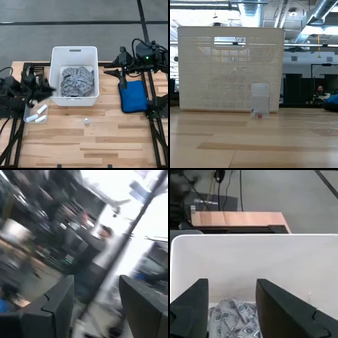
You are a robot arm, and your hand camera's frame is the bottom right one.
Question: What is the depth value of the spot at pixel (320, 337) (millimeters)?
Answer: The spot at pixel (320, 337) sits about 62 millimeters away.

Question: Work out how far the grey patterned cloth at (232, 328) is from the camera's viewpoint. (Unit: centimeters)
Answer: That's 48.7 centimeters.

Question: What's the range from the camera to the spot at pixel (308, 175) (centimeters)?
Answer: 315.3 centimeters or so.

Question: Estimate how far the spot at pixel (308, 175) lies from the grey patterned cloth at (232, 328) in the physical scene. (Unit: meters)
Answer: It's about 2.977 meters.

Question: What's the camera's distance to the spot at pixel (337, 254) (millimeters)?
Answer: Looks like 567 millimeters.

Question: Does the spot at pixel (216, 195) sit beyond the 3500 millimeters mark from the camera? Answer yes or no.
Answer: No.

